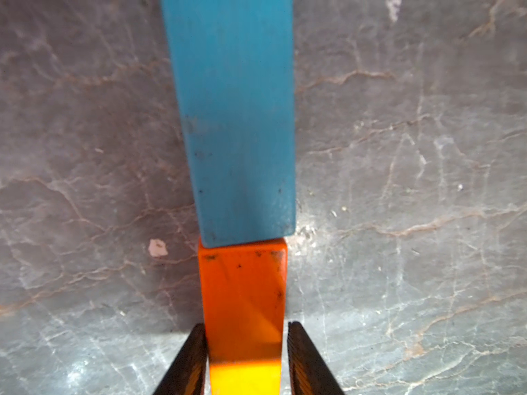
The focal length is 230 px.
Q1. Please say distance from gripper finger tip until the flat orange bar near [243, 291]. Tell me briefly.
A1. About 2.9 cm straight-line.

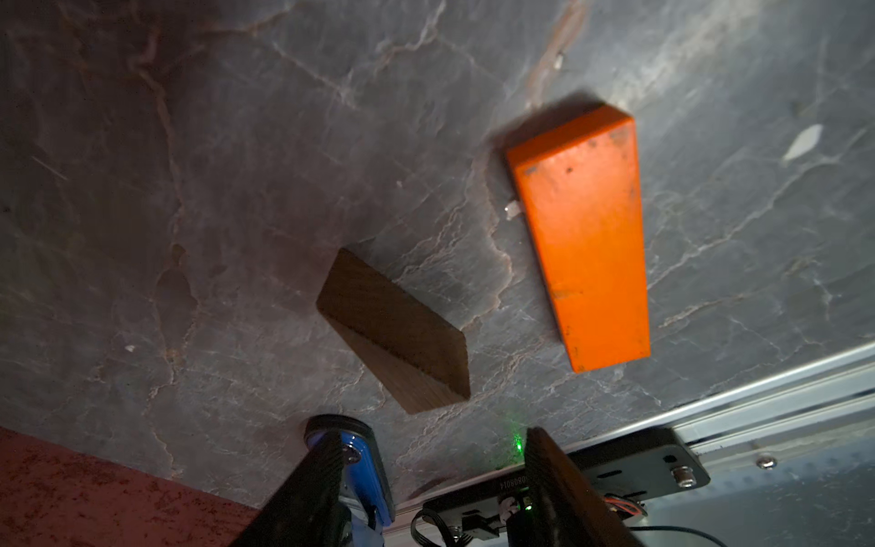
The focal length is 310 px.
Q2. Please say distance from gripper finger tip until the black base plate near [648, 472]. Tell me briefly.
A2. About 18.4 cm straight-line.

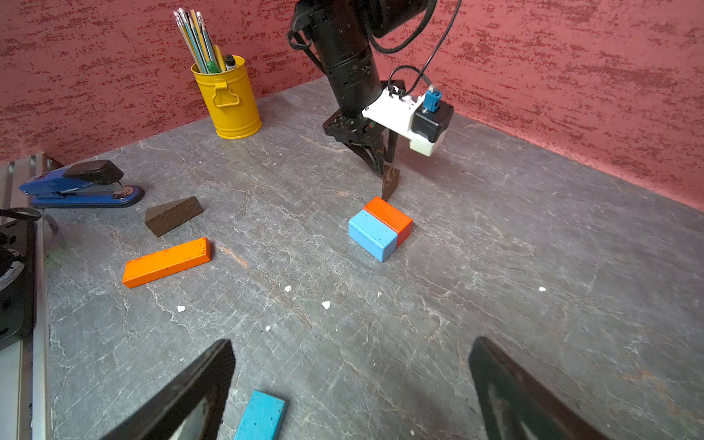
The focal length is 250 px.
Q3. Please say distance from gripper finger tip until the dark wood wedge near [389, 182]. Tell me briefly.
A3. About 28.5 cm straight-line.

